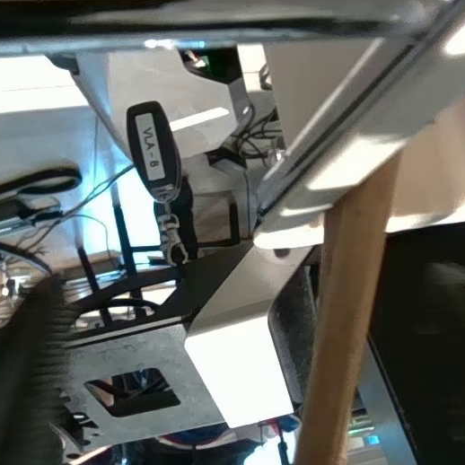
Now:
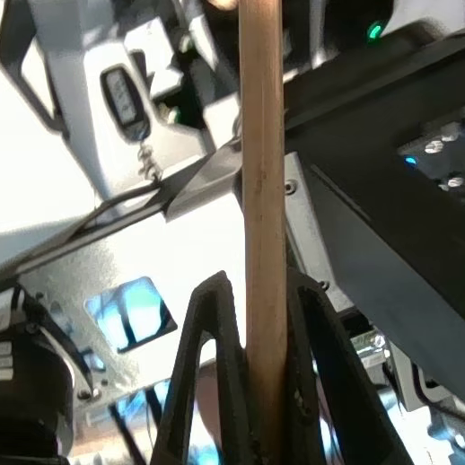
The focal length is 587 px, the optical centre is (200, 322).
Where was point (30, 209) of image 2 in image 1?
[25, 91]
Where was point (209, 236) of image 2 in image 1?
[232, 349]
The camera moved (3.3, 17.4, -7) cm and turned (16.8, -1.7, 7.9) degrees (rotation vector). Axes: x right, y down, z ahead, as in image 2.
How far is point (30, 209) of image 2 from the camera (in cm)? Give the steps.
Match in image 1: (25, 91)
Lens distortion: small
Corrected for the turn = (25, 91) rotated by (-16.8, 1.7, -7.9) degrees = (37, 297)
Parallax in y = 297 - 209 = 88 px
Pixels from centre = 297 - 322 = -25 px
Depth = (focal length · move down - pixels from centre · move ahead) / parallax = (587 · 17.4 - (-25) · (-7)) / 88 = (10213.8 - 175) / 88 = 10038.8 / 88 = 114.1 cm
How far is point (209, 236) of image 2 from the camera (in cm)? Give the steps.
Match in image 1: (232, 349)
Lens distortion: small
Corrected for the turn = (232, 349) rotated by (-16.8, 1.7, -7.9) degrees = (268, 522)
Parallax in y = 522 - 236 = 286 px
Pixels from centre = 522 - 322 = 200 px
Depth = (focal length · move down - pixels from centre · move ahead) / parallax = (587 · 17.4 - 200 · (-7)) / 286 = (10213.8 - (-1400)) / 286 = 11613.8 / 286 = 40.6 cm
